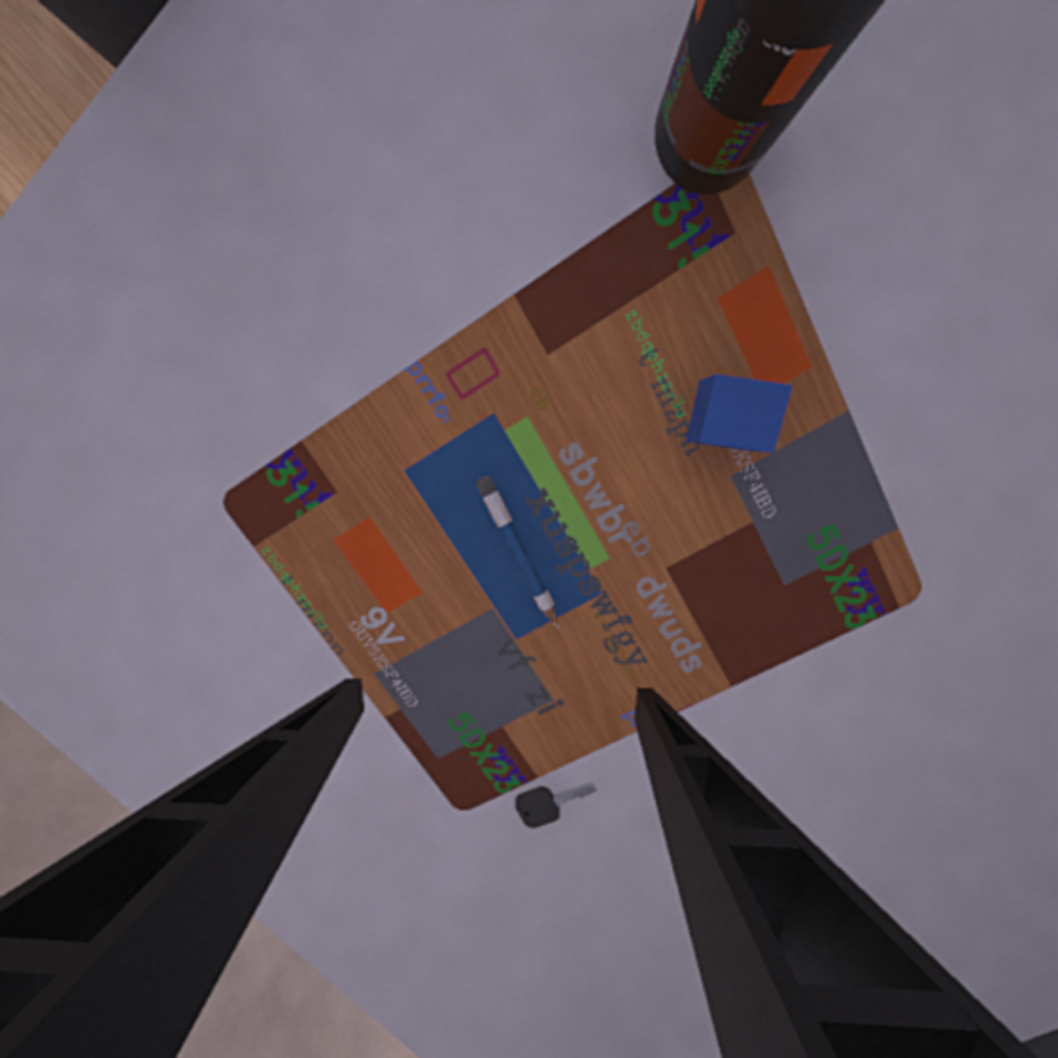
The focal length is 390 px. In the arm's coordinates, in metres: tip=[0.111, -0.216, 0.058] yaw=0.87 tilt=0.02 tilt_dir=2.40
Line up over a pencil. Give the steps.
Pencil: pixel (516, 546)
Spot straight below the gripper: (523, 551)
Gap right in the picture ≈ -0.004 m
Gap up in the picture ≈ 0.003 m
Picture right, in the arm's axes = (cos(yaw), sin(yaw)) = (cos(0.87), sin(0.87)) = (0.645, 0.764)
Picture up, in the arm's axes = (-sin(yaw), cos(yaw)) = (-0.764, 0.645)
Move = gap right · picture right + gap up · picture up = -0.004 · (0.645, 0.764) + 0.003 · (-0.764, 0.645) = (-0.005, -0.001) m
Target = tip + move = (0.111, -0.216) + (-0.005, -0.001) = (0.106, -0.217) m
Length of the move = √((-0.005)² + (-0.001)²) = 0.005 m
Lined up to begin with (within 0.02 m)? 0.005 < 0.02, so yes
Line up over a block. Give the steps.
Block: pixel (737, 412)
Spot straight below the gripper: (523, 551)
Gap right in the picture ≈ 0.101 m
Gap up in the picture ≈ 0.075 m
Picture right, in the arm's axes = (cos(yaw), sin(yaw)) = (cos(0.87), sin(0.87)) = (0.645, 0.764)
Picture up, in the arm's axes = (-sin(yaw), cos(yaw)) = (-0.764, 0.645)
Move = gap right · picture right + gap up · picture up = 0.101 · (0.645, 0.764) + 0.075 · (-0.764, 0.645) = (0.008, 0.126) m
Target = tip + move = (0.111, -0.216) + (0.008, 0.126) = (0.119, -0.090) m
Length of the move = √(0.008² + 0.126²) = 0.126 m
Lined up to begin with (within 0.02 m)? 0.126 ≥ 0.02, so no
